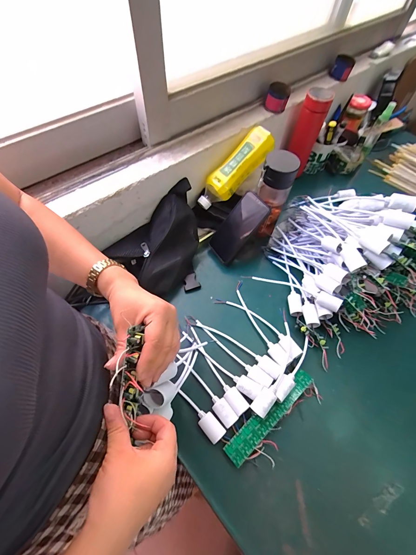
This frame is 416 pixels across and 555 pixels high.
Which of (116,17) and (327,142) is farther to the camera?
(327,142)

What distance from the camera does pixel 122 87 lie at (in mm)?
454

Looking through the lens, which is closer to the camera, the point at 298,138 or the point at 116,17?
the point at 116,17

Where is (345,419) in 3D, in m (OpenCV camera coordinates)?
(0.254, 0.264, 0.490)

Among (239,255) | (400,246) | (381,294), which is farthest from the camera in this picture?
(239,255)

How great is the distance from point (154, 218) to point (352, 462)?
1.950ft

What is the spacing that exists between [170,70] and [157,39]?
0.218ft

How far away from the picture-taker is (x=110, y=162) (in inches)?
20.51

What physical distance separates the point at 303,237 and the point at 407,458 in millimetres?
461

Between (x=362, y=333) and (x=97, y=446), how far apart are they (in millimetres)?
523

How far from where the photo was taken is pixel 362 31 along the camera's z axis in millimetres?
737

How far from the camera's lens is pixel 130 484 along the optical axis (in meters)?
0.236

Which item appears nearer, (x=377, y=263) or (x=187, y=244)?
(x=377, y=263)

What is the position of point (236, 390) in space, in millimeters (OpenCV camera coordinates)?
(53, 208, 487)

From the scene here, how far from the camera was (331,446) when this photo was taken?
468 millimetres

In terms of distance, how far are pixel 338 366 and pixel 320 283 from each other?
0.170 meters

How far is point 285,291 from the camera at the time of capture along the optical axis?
59.5 centimetres

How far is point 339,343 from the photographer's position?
540 millimetres

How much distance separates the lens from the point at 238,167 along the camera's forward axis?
597mm

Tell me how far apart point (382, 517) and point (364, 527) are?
3.5 cm

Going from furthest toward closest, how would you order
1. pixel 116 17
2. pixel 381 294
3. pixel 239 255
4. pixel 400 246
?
pixel 239 255 > pixel 381 294 > pixel 400 246 > pixel 116 17

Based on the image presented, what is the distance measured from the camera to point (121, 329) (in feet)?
1.026

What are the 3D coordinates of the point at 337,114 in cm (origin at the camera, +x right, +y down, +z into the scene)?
(36.7, -46.4, 75.2)
